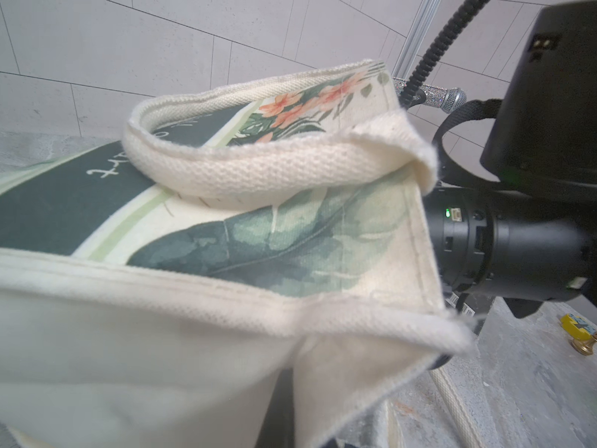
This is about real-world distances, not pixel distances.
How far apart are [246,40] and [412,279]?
62.1 centimetres

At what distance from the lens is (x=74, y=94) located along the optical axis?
0.44 metres

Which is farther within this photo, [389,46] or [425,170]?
[389,46]

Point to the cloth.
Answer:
(180, 348)

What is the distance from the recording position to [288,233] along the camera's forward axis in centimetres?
8.8

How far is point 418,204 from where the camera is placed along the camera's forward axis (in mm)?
82

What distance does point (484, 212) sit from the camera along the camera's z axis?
0.410 feet

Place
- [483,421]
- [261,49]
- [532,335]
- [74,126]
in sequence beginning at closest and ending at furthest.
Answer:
1. [483,421]
2. [532,335]
3. [74,126]
4. [261,49]

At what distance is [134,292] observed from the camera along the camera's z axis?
0.261 ft

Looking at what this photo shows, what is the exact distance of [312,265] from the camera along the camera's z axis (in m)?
0.08

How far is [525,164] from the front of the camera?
0.363ft

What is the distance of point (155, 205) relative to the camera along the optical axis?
0.10m

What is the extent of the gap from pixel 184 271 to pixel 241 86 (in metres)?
0.15

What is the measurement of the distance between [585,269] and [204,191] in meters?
0.17

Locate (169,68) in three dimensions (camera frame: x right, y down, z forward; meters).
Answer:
(-0.252, -0.283, 0.496)

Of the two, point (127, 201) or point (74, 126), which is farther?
point (74, 126)

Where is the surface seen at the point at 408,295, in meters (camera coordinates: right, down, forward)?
(0.031, 0.019, 0.069)

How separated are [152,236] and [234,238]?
31mm
